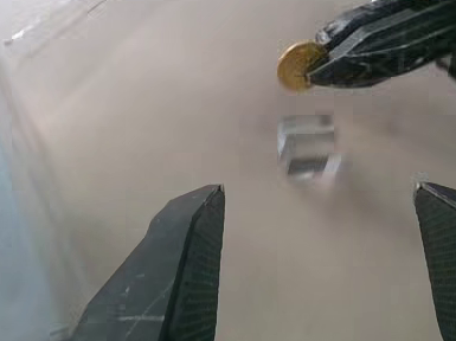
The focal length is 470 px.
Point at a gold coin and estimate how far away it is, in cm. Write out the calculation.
Pixel: (295, 65)
Edge pixels: (281, 55), (309, 69)
Span in the image = √((309 − 281)² + (69 − 55)²) = 31 px
Actual span ≈ 1.6 cm
Distance = focal length × actual span / span in the image = 470 × 1.6 / 31 = 24.3 cm
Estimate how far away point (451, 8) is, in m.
0.211
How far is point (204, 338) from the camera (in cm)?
7.4
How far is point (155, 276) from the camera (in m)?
0.066
